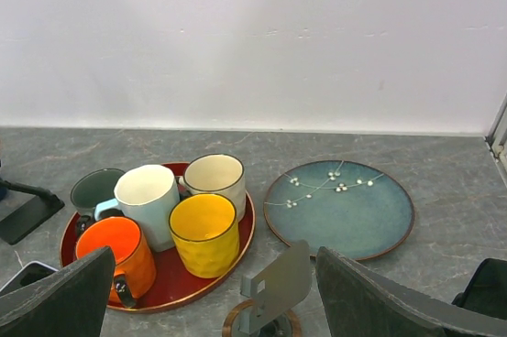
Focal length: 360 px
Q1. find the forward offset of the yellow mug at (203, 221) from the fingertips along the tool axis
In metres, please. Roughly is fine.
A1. 0.23

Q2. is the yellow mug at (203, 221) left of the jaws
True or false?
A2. True.

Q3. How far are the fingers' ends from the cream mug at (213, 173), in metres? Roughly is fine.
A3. 0.40

